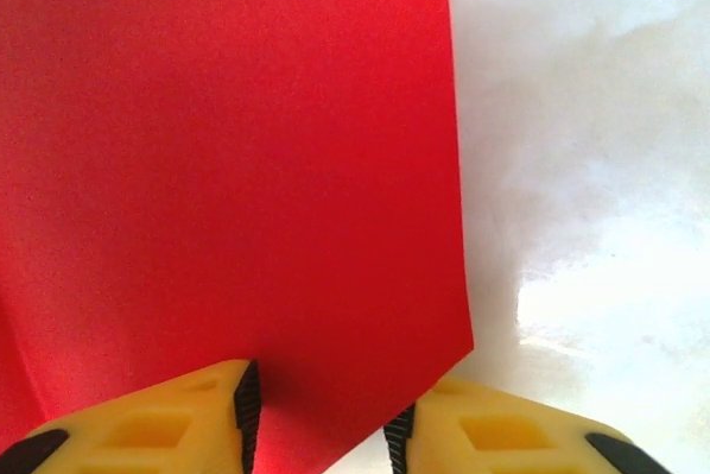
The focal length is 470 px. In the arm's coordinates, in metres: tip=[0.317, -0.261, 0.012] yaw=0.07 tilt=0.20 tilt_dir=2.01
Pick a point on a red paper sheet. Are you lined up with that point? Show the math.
Red paper sheet: pixel (204, 130)
Where the gripper would land: (326, 384)
Error right in the picture ≈ -0.023 m
Error up in the picture ≈ 0.051 m
Picture right, in the arm's axes = (cos(yaw), sin(yaw)) = (cos(0.07), sin(0.07)) = (0.998, 0.070)
Picture up, in the arm's axes = (-sin(yaw), cos(yaw)) = (-0.070, 0.998)
Move = error right × picture right + error up × picture up = -0.023 × (0.998, 0.070) + 0.051 × (-0.070, 0.998) = (-0.027, 0.049) m
New position = tip + move = (0.317, -0.261) + (-0.027, 0.049) = (0.290, -0.212) m
Distance to move = √((-0.027)² + 0.049²) = 0.056 m
Lined up (within 0.02 m)? 0.056 ≥ 0.02, so no
